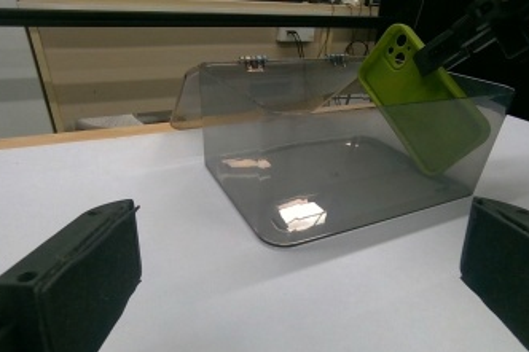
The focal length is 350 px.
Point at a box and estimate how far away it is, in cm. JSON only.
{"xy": [316, 171], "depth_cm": 22.2}
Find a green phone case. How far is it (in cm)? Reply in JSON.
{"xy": [440, 125], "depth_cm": 25.2}
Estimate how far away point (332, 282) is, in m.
0.218
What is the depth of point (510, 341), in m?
0.185
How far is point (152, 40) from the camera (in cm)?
129.0
